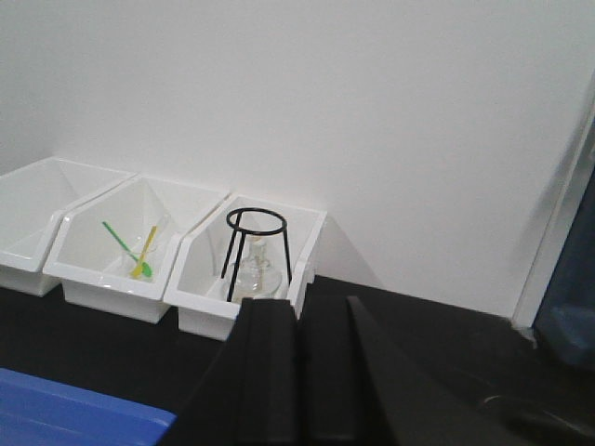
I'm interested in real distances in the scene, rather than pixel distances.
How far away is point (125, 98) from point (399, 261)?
49.9 centimetres

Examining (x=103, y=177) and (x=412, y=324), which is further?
(x=103, y=177)

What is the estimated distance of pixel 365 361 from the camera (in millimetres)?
86

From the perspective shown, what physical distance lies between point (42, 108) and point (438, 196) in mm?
645

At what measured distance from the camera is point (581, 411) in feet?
1.807

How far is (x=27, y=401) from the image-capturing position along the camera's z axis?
1.412 feet

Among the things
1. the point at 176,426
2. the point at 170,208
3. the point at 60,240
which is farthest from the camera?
the point at 170,208

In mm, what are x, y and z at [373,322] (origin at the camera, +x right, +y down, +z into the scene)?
(16, 25, 103)

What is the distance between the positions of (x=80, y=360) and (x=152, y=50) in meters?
0.439

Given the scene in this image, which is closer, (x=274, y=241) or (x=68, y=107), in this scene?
(x=274, y=241)

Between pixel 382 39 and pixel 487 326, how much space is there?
44.1cm

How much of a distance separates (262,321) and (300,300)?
495 millimetres

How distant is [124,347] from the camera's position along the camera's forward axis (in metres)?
0.543

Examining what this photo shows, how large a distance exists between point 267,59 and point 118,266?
1.236ft

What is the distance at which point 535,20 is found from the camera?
584 mm

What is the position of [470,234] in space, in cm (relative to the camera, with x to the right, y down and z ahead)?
(25.5, 3.8, 69.2)

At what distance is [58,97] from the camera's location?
29.38 inches

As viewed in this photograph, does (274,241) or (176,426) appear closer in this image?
(176,426)

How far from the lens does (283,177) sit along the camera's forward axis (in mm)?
719

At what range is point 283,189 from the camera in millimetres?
726

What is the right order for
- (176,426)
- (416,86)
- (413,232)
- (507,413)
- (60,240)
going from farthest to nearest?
(413,232)
(416,86)
(60,240)
(507,413)
(176,426)

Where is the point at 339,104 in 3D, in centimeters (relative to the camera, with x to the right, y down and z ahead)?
(5.8, -15.0, 66.4)

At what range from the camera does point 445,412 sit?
0.070 metres
